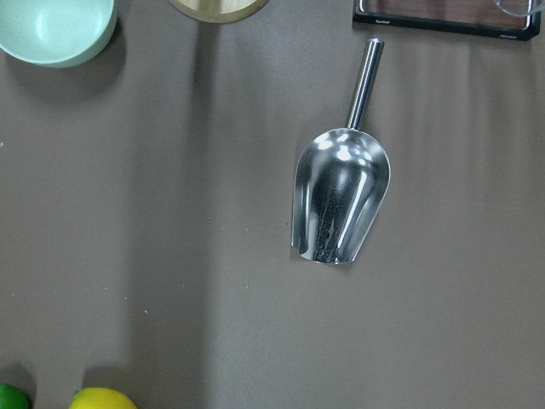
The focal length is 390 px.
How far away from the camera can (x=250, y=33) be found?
0.455 m

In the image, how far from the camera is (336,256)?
1.421 ft

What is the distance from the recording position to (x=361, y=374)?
441 mm

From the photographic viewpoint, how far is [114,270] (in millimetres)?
438

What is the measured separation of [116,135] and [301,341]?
31.1 cm

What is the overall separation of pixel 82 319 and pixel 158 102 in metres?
0.256

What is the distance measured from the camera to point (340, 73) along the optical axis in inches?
17.96

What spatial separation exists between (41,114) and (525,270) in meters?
0.580

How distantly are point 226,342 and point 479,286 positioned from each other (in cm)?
29.4

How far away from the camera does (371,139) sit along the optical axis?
0.403 metres

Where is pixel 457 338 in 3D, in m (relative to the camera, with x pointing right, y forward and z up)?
(0.209, 0.446, -0.154)

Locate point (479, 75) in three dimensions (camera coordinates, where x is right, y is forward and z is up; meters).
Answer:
(0.242, 0.461, 0.150)

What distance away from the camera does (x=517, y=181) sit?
1.499 ft

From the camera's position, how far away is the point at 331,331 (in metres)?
0.442

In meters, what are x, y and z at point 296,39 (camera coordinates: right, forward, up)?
(0.027, 0.457, 0.190)

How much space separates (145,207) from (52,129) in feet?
0.450

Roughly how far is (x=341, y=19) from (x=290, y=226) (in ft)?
0.815

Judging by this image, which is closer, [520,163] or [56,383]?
[56,383]

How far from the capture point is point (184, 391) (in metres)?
0.434
